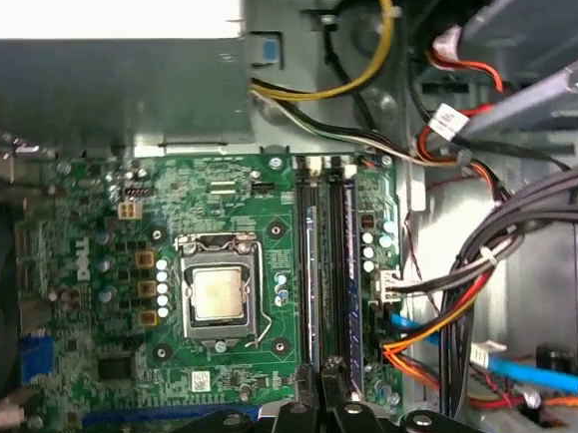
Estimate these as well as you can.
**Question:** Compute the position of the CPU socket relative to the camera in m. Axis convention: x right, y down, z forward.
**Answer:** (-0.046, 0.022, 0.247)

